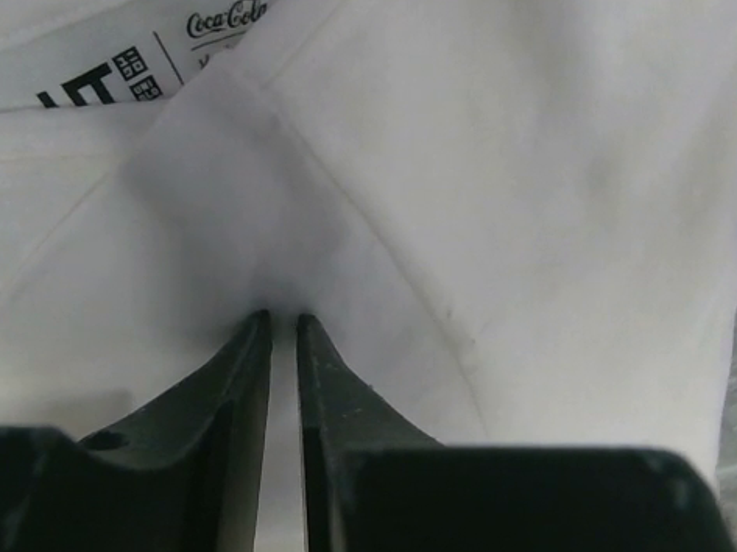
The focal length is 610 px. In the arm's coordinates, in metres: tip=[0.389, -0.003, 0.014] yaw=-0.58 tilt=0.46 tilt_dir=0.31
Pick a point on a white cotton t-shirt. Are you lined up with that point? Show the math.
White cotton t-shirt: pixel (461, 142)
Going straight down, the gripper lands at: (282, 327)
Gap right in the picture ~ 0.042 m
Gap up in the picture ~ 0.043 m
Picture right, in the arm's axes = (cos(yaw), sin(yaw)) = (cos(-0.58), sin(-0.58)) = (0.836, -0.548)
Picture up, in the arm's axes = (-sin(yaw), cos(yaw)) = (0.548, 0.836)
Move = gap right * picture right + gap up * picture up = 0.042 * (0.836, -0.548) + 0.043 * (0.548, 0.836) = (0.059, 0.013) m
New position = tip + move = (0.389, -0.003) + (0.059, 0.013) = (0.448, 0.010) m
Length of the move = sqrt(0.059**2 + 0.013**2) = 0.060 m
Lined up (within 0.02 m)? 0.060 >= 0.02, so no
